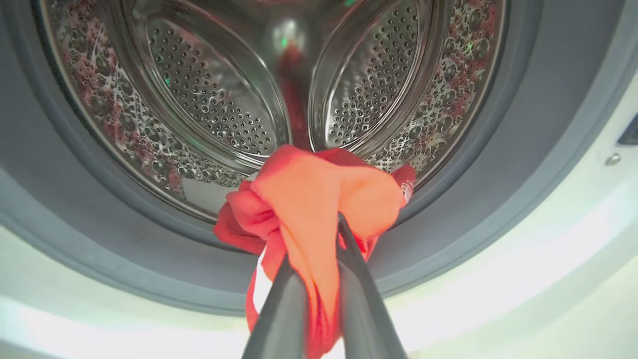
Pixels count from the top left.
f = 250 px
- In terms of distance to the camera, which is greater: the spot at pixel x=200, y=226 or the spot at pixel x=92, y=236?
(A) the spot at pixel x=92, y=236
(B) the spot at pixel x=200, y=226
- B
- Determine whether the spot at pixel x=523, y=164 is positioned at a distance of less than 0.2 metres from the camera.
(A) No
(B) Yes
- B
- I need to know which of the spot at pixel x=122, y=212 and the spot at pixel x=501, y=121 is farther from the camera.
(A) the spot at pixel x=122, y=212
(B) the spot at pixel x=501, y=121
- A
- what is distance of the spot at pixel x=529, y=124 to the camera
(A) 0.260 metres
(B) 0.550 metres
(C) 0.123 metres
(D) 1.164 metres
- C
